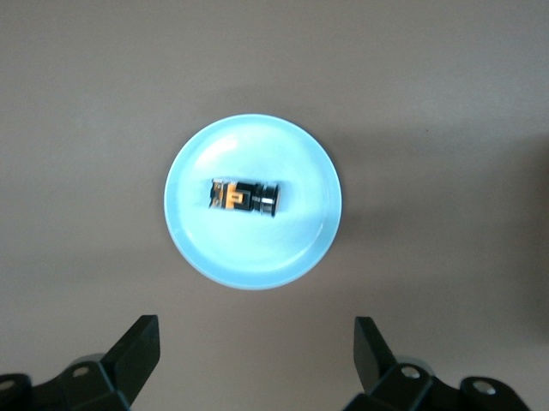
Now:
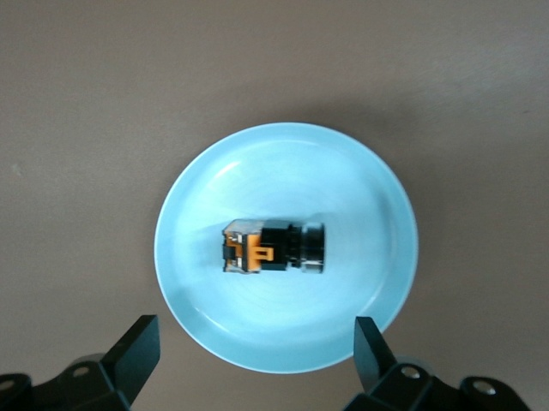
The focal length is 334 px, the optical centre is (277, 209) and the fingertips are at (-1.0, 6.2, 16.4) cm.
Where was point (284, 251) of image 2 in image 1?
[249, 197]
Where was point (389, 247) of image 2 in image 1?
[323, 209]
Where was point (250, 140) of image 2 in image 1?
[238, 124]
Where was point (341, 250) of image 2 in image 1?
[291, 206]
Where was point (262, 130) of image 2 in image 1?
[247, 118]
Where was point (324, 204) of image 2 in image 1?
[284, 174]
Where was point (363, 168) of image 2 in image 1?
[311, 152]
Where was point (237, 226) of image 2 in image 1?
[222, 179]
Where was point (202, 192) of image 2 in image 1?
[202, 154]
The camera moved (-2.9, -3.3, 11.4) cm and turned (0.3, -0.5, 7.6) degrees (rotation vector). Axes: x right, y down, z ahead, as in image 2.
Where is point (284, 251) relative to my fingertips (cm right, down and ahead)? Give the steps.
Match in image 1: (249, 197)
Lens distortion: small
With the camera's turn undone = (249, 197) rotated by (-0.3, 0.5, -7.6) degrees = (251, 202)
Shift in y = 202 − 251 = -49 px
Pixels from centre = 202 − 209 = -7 px
Depth = (focal length × move down − pixels from centre × move ahead) ÷ shift = (334 × (-3.3) − (-7) × 11.4) ÷ (-49) = (-1102.2 − (-79.8)) ÷ (-49) = -1022.4 ÷ (-49) = 20.9 cm
Right of the camera = (x − centre x) × depth ÷ focal length = (284 − 277) × 20.9 ÷ 334 = 0.4 cm
Down from the camera = (y − centre y) × depth ÷ focal length = (251 − 209) × 20.9 ÷ 334 = 2.6 cm
Offset = (right, down, depth) − fingertips = (0.4, 2.6, 20.9) − (-1.0, 6.2, 16.4) = (1.4, -3.6, 4.5) cm
Between the fingers? no
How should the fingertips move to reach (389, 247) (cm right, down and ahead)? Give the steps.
Match in image 1: (323, 209)
Lens distortion: small
With the camera's turn undone = (323, 209) rotated by (-0.3, 0.5, -7.6) degrees = (326, 204)
Shift in x = 326 − 389 = -63 px
Pixels from centre = 326 − 277 = 49 px
Depth = (focal length × move right − pixels from centre × move ahead) ÷ shift = (334 × (-2.9) − 49 × 11.4) ÷ (-63) = (-968.6 − 558.6) ÷ (-63) = -1527.2 ÷ (-63) = 24.2 cm
Right of the camera = (x − centre x) × depth ÷ focal length = (389 − 277) × 24.2 ÷ 334 = 8.1 cm
Down from the camera = (y − centre y) × depth ÷ focal length = (247 − 209) × 24.2 ÷ 334 = 2.8 cm
Offset = (right, down, depth) − fingertips = (8.1, 2.8, 24.2) − (-1.0, 6.2, 16.4) = (9.1, -3.4, 7.8) cm
Between the fingers? no
